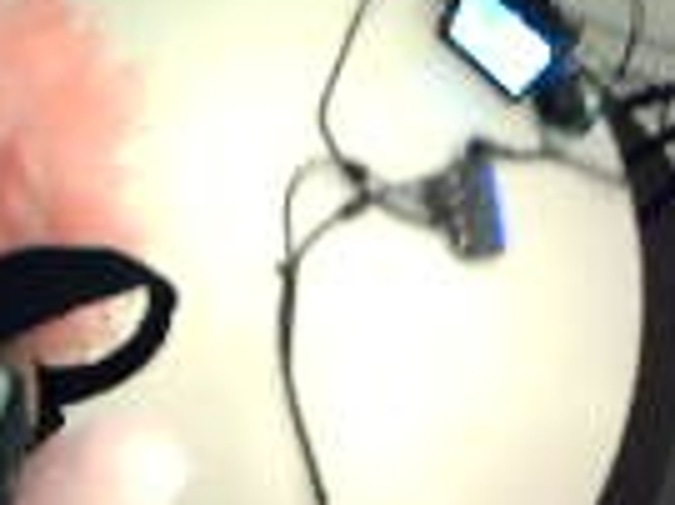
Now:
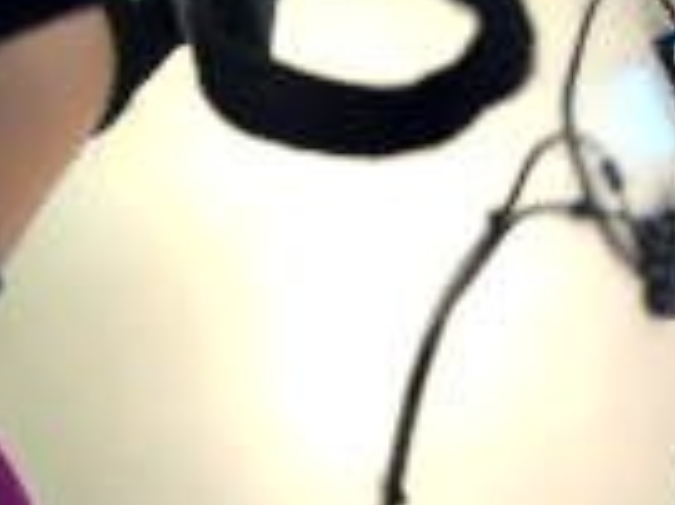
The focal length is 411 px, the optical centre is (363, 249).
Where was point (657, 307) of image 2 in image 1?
[467, 250]
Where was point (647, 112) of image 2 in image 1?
[428, 91]
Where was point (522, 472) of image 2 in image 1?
[333, 412]
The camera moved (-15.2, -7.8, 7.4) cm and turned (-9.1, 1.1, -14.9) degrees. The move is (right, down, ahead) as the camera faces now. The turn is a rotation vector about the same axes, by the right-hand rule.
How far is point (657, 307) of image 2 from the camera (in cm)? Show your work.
Same point in image 1: (467, 250)
Lens distortion: too large to triangulate
Estimated depth ≈ 27.9 cm
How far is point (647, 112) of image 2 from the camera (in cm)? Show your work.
Same point in image 1: (428, 91)
Lens distortion: too large to triangulate
Estimated depth ≈ 30.3 cm
